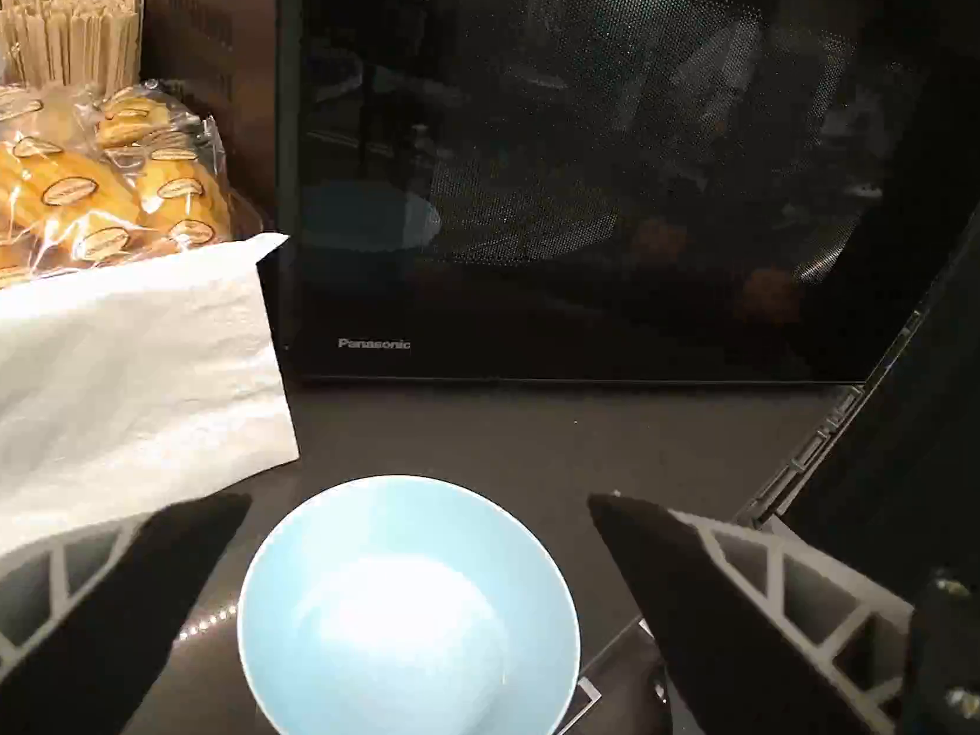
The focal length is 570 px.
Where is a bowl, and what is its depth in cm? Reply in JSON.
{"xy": [409, 635], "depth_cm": 22.9}
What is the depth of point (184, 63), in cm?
32.6
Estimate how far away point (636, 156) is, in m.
0.276
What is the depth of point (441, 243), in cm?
29.1
